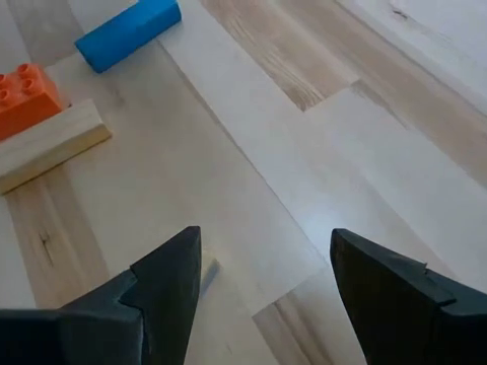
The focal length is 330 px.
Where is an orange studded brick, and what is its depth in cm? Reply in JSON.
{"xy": [0, 101], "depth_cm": 20.0}
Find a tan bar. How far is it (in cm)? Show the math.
Position in the image: (42, 147)
Edge pixels: (30, 127), (52, 168)
Size in pixels = √((52 - 30)² + (168 - 127)²) = 47 px
True size ≈ 2.7 cm
Depth = focal length × true size / size in pixels = 330 × 2.7 / 47 = 19.0 cm
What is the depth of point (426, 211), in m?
0.16
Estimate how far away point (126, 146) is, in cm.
20.1
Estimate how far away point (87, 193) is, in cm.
18.9
